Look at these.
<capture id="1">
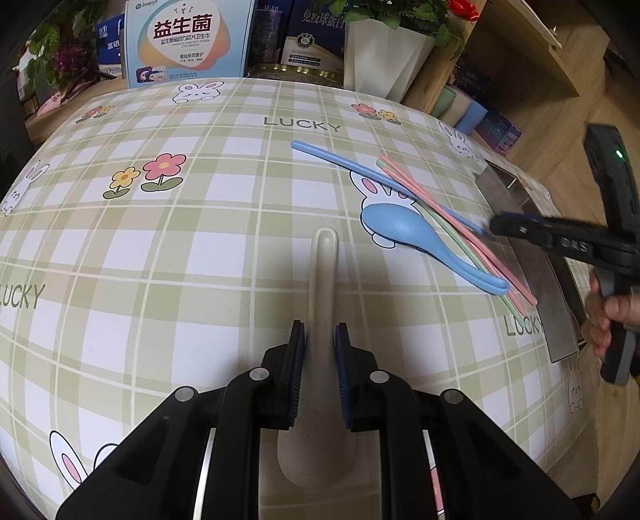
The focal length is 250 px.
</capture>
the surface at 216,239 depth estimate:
14.8cm.
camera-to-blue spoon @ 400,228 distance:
17.2cm.
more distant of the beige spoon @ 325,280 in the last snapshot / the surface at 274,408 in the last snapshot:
The beige spoon @ 325,280 in the last snapshot.
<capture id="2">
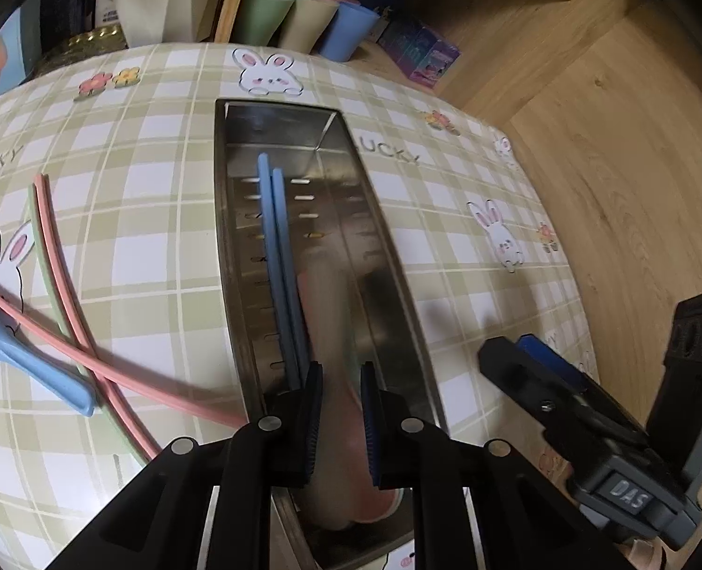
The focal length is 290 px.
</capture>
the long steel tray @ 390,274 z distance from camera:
16.0cm.
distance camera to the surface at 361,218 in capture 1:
18.7cm.
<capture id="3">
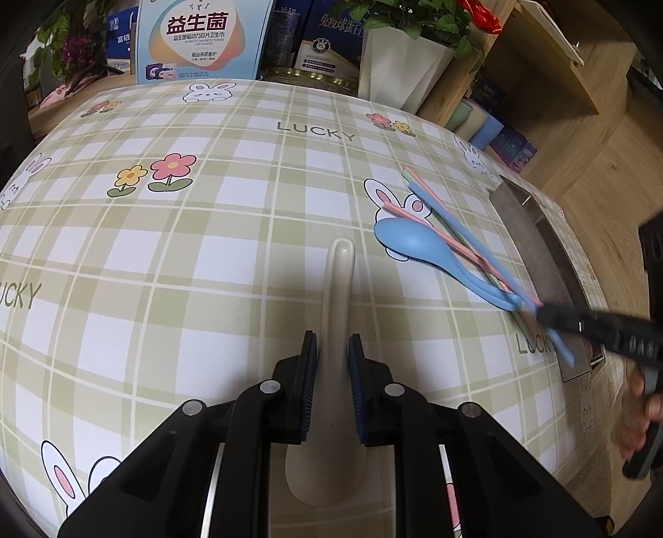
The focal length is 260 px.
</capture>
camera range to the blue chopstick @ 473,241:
21.3cm.
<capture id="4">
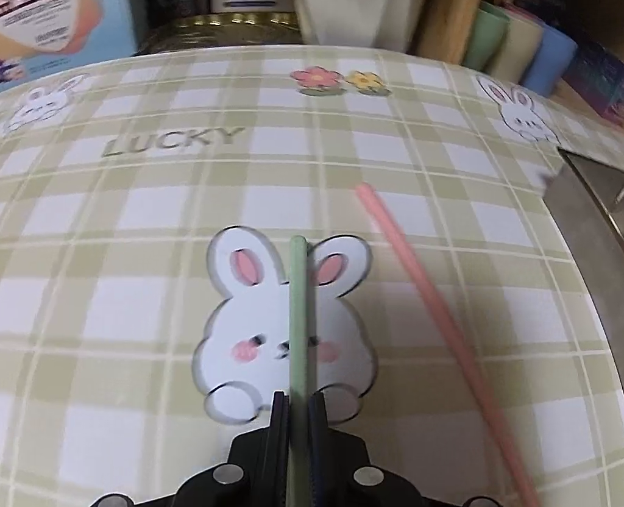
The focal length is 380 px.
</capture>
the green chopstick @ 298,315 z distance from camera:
14.6cm.
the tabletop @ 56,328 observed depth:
13.6cm.
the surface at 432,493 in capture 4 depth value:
11.0cm.
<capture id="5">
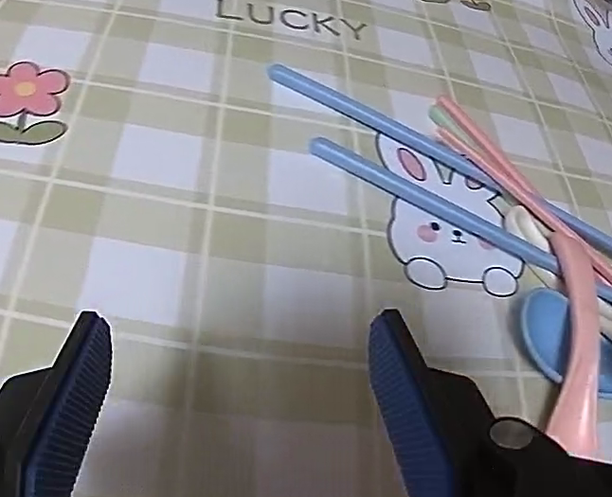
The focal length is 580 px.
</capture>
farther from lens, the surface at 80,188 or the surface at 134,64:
The surface at 134,64.
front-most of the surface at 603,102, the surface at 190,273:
The surface at 190,273.
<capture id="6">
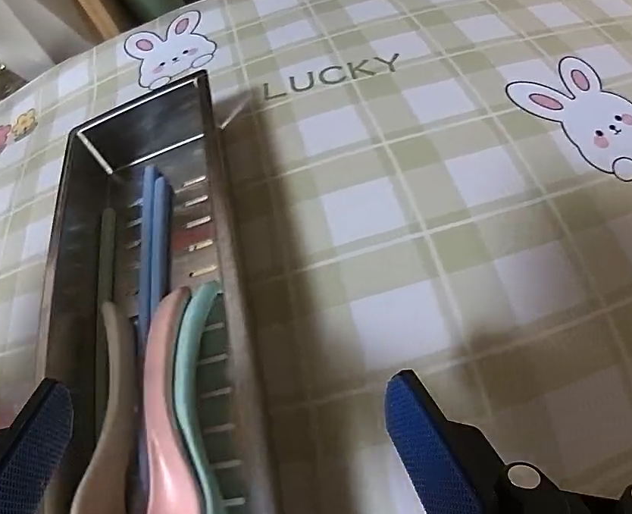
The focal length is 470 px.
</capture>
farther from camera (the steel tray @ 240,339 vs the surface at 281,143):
The surface at 281,143.
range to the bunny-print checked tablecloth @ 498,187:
21.4cm.
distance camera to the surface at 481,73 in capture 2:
37.3cm.
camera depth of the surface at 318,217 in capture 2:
19.9cm.
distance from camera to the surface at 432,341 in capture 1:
14.6cm.
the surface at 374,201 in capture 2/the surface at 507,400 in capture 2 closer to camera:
The surface at 374,201 in capture 2.
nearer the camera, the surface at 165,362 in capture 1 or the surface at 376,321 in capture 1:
The surface at 165,362 in capture 1.
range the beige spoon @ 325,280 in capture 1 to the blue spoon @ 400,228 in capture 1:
7.2cm.
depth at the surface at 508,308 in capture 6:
18.2cm.
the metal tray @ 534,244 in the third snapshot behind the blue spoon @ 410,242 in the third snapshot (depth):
5.3cm.
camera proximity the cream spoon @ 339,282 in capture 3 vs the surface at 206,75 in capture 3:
The cream spoon @ 339,282 in capture 3.
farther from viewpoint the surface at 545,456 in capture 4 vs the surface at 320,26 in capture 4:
The surface at 320,26 in capture 4.
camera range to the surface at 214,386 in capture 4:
13.0cm.
